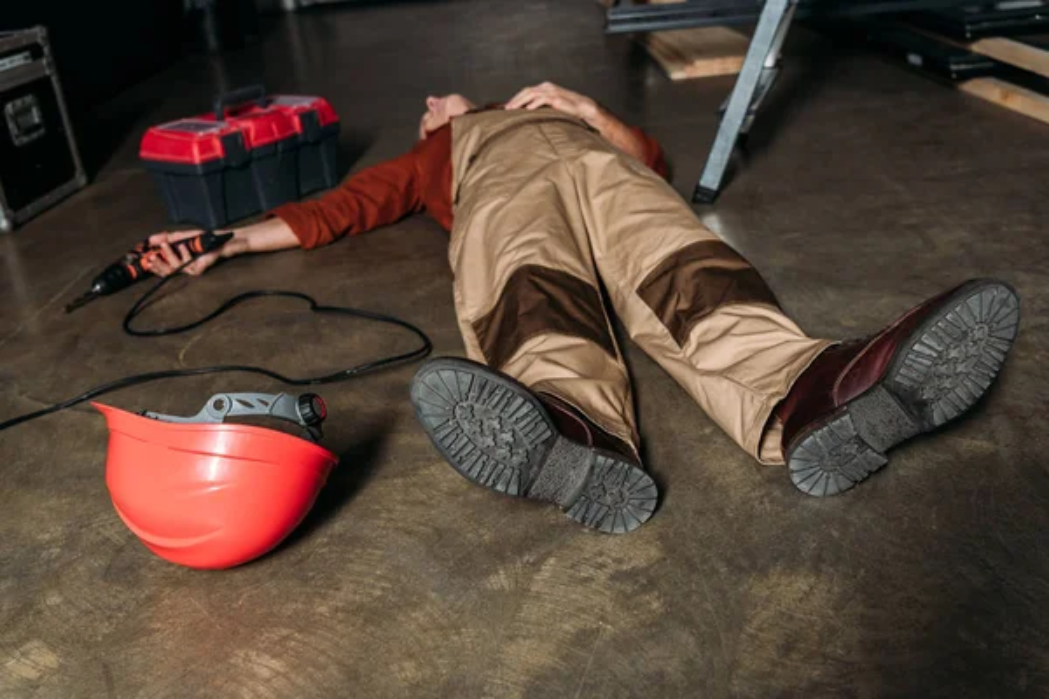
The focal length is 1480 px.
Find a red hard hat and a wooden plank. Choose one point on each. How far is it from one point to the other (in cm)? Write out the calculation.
Red hard hat: at (215, 477), depth ≈ 161.6 cm
Wooden plank: at (698, 51), depth ≈ 374.2 cm
Gap in the image plane ≈ 118.1 cm
Depth gap = 374.2 − 161.6 = 212.6 cm
Straight-line distance = √(gap in the image plane² + depth gap²) = √(118.1² + 212.6²) = 243.2 cm
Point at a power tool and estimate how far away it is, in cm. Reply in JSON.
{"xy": [142, 264], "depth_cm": 244.4}
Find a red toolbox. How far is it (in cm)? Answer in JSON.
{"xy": [242, 156], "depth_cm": 266.6}
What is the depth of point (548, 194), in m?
2.060
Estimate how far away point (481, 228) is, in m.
2.055
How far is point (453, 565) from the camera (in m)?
1.720
